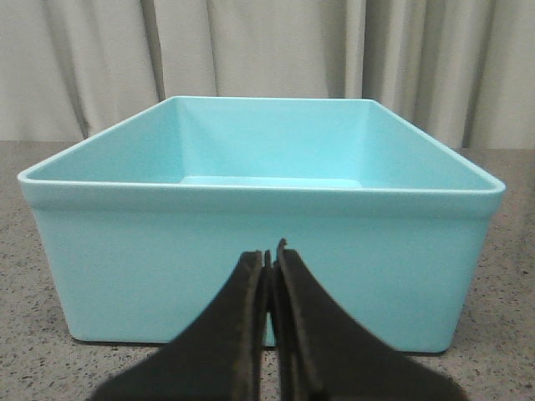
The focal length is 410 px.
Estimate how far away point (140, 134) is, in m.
0.364
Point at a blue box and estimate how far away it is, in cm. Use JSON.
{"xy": [149, 209], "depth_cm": 19.7}
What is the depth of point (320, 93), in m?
0.660
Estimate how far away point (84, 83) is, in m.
0.663
